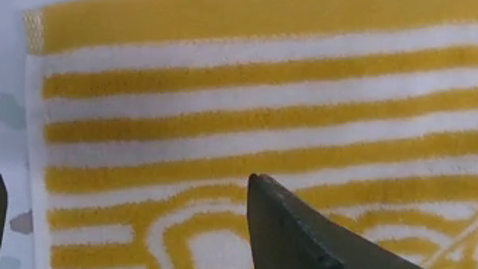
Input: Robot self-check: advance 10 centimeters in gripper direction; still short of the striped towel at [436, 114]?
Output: nope
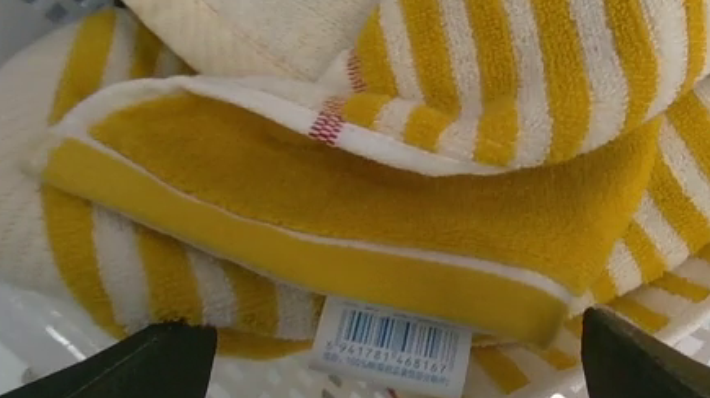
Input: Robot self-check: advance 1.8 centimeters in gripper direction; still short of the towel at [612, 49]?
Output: yep
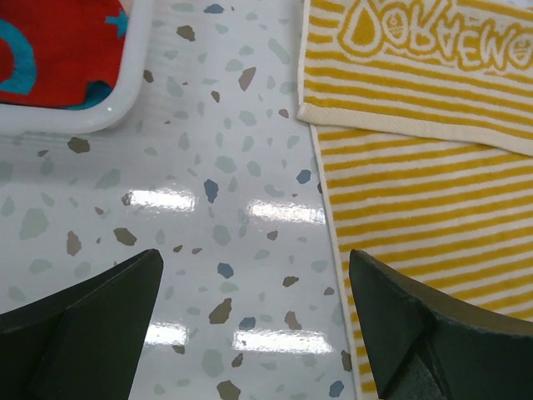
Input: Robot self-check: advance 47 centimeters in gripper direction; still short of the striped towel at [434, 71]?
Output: nope
